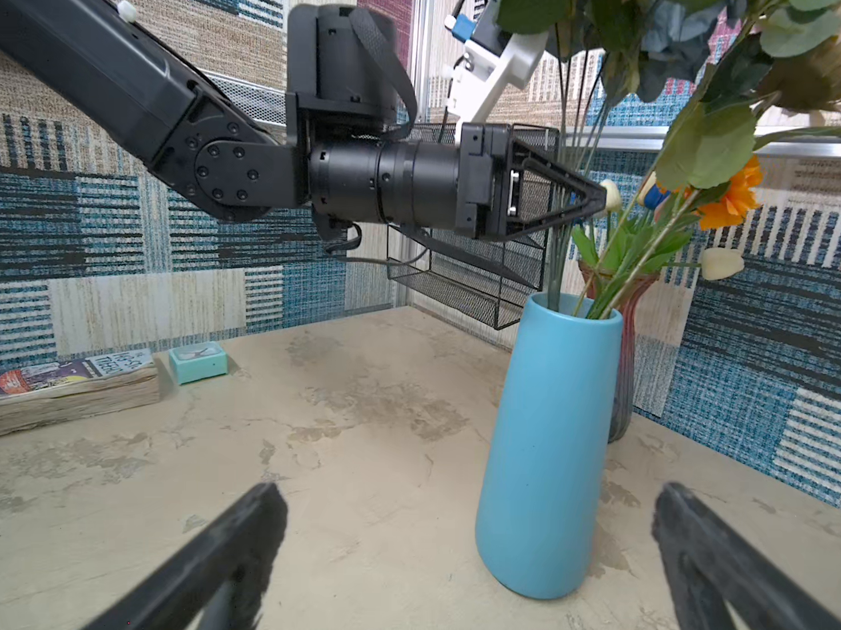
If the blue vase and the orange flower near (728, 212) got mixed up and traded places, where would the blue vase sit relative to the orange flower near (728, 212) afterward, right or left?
right

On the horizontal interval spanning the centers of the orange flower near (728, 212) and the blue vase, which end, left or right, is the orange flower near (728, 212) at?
right

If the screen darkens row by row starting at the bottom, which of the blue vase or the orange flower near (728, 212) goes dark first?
the blue vase

